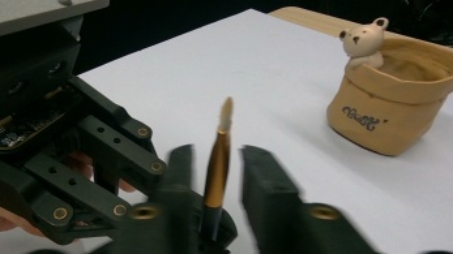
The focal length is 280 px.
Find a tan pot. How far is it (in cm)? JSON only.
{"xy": [384, 108], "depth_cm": 22.4}
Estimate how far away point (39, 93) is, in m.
0.134
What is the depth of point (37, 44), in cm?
12.0
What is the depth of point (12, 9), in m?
0.102
